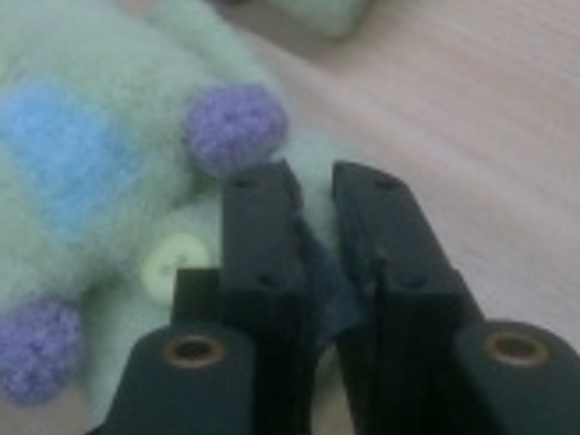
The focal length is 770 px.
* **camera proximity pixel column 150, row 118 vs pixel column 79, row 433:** pixel column 150, row 118
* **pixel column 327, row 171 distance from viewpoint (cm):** 10.4
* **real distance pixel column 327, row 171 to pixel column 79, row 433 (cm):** 7.4
